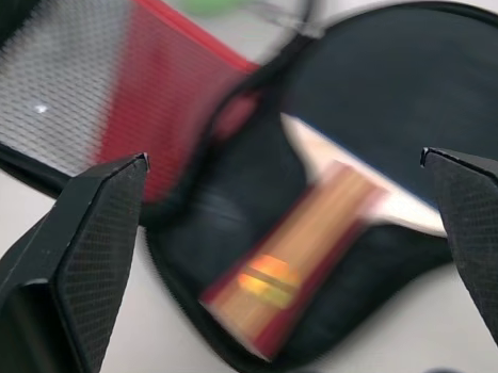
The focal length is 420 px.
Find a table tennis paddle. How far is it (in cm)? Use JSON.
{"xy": [259, 299], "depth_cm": 19.8}
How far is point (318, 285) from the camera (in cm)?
20.3
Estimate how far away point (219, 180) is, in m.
0.244
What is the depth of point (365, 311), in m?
0.195
